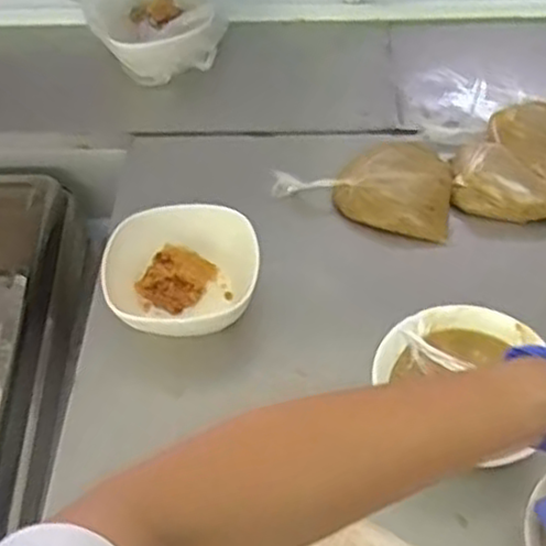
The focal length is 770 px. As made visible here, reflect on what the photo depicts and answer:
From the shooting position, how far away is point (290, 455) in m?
0.33

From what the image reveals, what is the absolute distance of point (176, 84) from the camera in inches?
35.57

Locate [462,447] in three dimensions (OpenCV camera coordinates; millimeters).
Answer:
(86, 79, 347)

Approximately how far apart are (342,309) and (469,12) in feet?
1.67

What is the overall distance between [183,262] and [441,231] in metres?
0.25

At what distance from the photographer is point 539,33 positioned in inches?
37.55

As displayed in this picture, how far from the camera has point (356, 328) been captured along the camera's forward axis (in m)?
0.67

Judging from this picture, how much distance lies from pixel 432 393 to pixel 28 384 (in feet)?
2.24

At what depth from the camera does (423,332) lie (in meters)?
0.63

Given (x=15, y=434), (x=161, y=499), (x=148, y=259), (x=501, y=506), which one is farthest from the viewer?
(x=15, y=434)

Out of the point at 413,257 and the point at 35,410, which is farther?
the point at 35,410

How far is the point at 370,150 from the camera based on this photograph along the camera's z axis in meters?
0.80

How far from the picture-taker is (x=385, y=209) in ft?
2.51

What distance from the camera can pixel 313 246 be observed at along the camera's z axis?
2.372 ft

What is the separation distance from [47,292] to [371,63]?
486 millimetres

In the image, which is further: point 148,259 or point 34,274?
point 34,274

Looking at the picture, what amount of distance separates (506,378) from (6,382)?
2.199 feet

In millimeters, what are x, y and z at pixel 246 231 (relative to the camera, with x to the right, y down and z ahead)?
(-24, -37, 694)

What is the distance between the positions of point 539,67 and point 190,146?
1.376 feet

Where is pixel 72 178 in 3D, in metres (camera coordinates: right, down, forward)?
(-0.306, -0.142, 1.176)

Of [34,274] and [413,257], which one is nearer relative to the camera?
[413,257]

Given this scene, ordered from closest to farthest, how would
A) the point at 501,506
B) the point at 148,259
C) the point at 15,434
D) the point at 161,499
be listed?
1. the point at 161,499
2. the point at 501,506
3. the point at 148,259
4. the point at 15,434

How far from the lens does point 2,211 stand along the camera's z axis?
110.7cm
